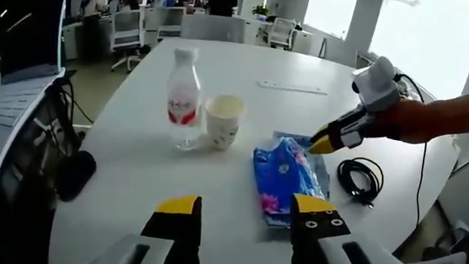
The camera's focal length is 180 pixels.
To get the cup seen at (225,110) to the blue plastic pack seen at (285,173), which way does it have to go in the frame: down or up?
Down.
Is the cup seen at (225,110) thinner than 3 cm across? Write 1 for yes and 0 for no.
0
